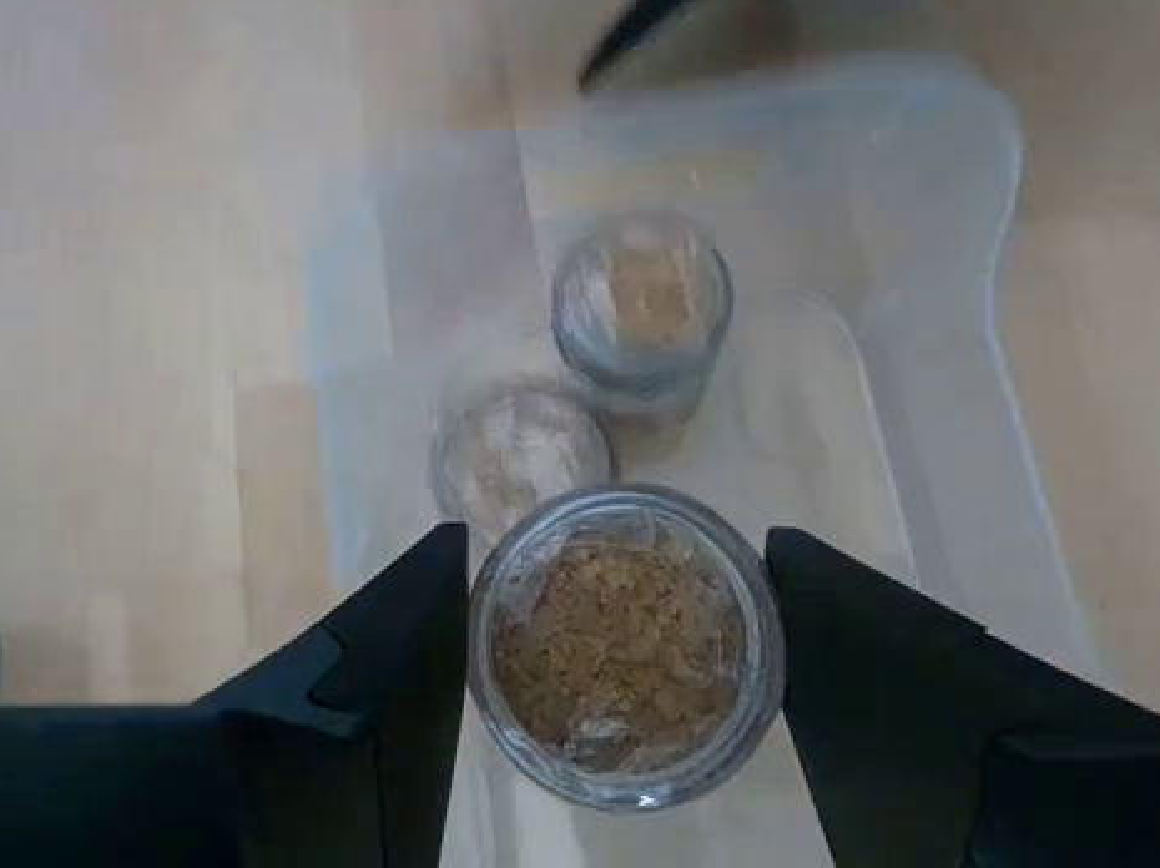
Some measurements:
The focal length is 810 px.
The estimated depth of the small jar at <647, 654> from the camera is 3 inches.
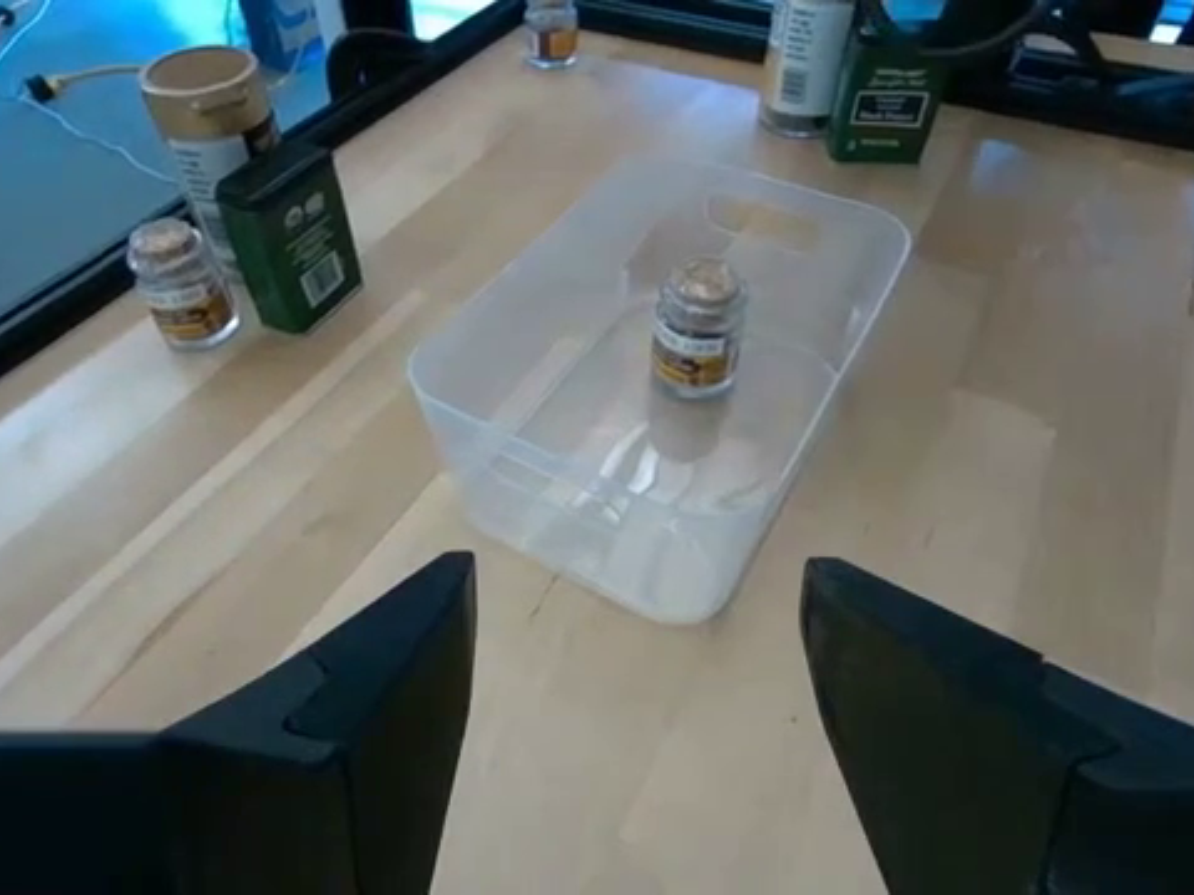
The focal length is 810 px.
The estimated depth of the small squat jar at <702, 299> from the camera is 14 inches.
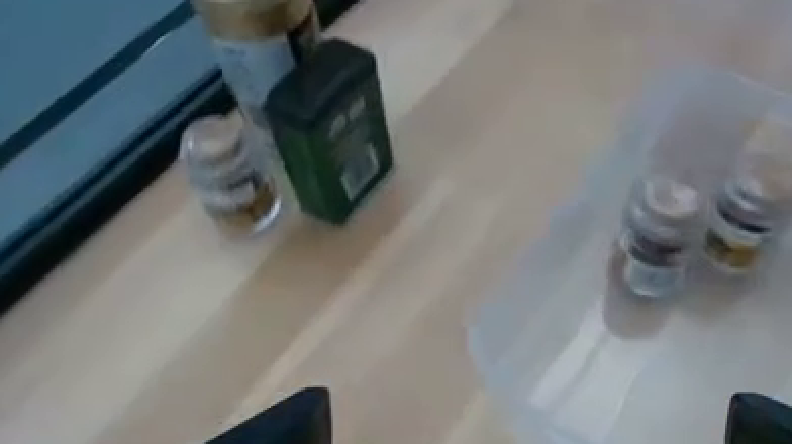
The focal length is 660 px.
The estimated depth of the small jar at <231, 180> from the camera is 13 inches.
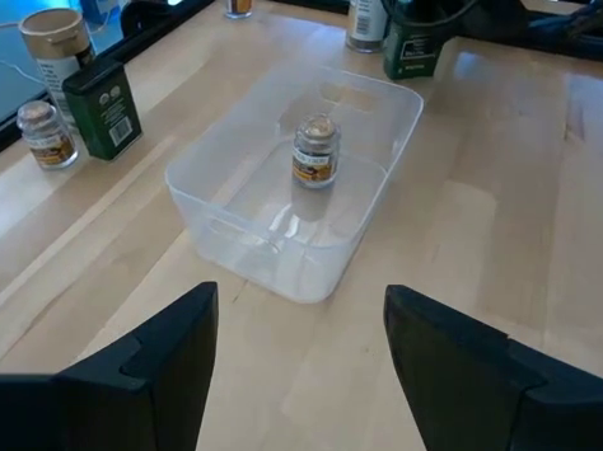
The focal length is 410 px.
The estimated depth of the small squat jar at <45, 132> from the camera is 15 inches.
